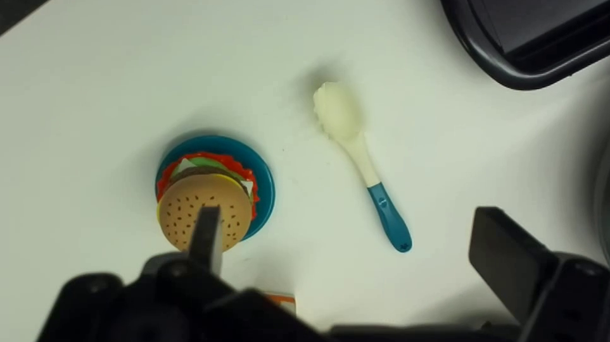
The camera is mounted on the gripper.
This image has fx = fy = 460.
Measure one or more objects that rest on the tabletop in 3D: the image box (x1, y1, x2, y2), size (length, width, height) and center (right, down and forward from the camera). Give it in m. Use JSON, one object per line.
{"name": "white and blue spoon", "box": [314, 82, 412, 253], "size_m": [0.158, 0.030, 0.019], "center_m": [0.047, 0.000, 0.381]}

